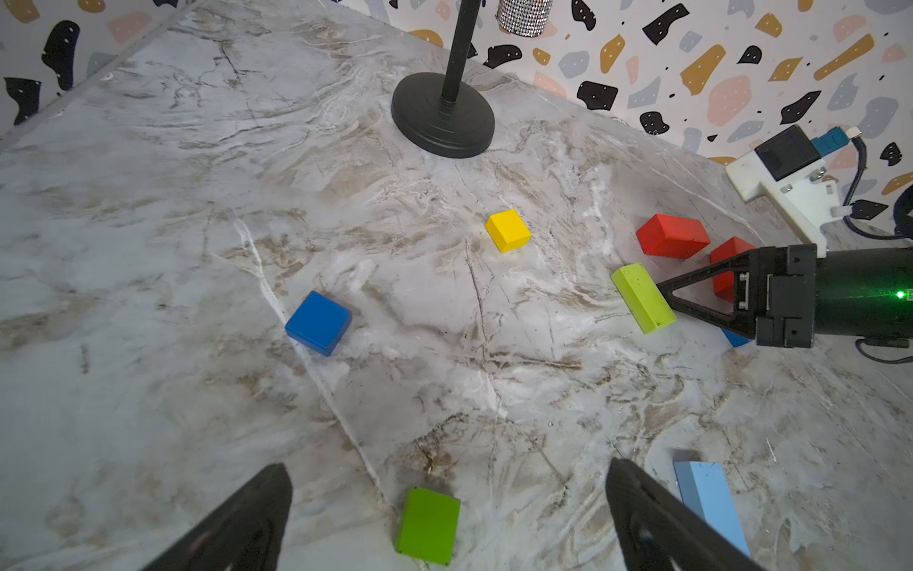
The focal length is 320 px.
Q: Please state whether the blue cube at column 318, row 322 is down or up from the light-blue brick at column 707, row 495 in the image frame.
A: up
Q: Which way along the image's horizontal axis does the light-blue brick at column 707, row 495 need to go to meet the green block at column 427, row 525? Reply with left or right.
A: left
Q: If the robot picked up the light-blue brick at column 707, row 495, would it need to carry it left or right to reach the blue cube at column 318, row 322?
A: left
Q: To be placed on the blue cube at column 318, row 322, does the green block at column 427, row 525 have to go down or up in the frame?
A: up
